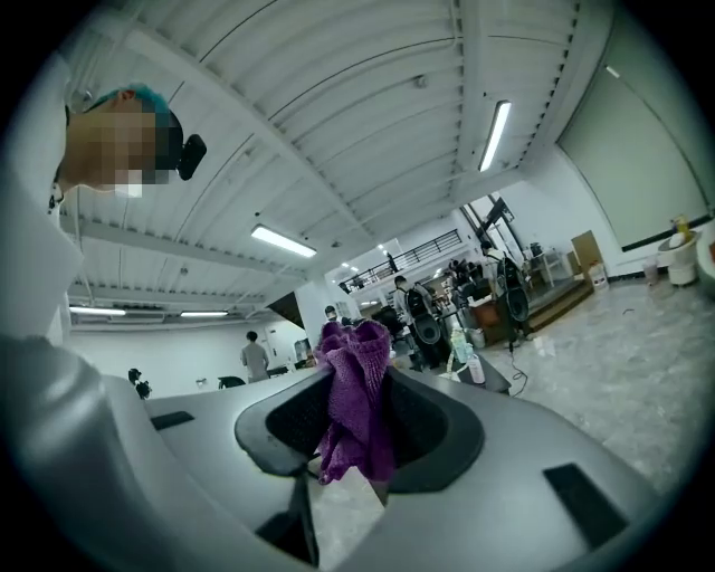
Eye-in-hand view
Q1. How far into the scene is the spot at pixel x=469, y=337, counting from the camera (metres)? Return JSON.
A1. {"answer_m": 2.71}

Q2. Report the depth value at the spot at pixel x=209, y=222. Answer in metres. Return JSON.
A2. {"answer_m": 1.58}

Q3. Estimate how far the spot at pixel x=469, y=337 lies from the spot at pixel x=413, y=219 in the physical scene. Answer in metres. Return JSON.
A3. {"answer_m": 2.54}

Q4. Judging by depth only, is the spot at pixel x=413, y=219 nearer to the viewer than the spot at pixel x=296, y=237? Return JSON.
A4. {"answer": false}

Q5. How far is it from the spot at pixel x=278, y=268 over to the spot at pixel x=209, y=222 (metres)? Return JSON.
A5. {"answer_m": 1.76}

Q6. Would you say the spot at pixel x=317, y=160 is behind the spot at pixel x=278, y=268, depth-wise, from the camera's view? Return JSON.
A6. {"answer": false}

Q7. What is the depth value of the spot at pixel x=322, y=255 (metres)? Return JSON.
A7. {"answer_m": 3.63}

